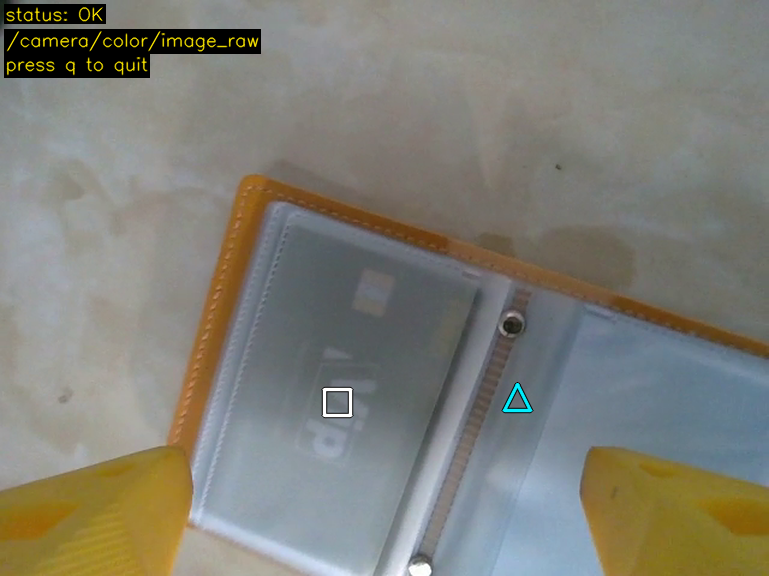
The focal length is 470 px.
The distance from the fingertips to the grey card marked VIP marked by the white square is 3.5 cm.
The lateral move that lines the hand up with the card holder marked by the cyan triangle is 3.3 cm to the right.
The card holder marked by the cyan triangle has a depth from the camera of 11.8 cm.
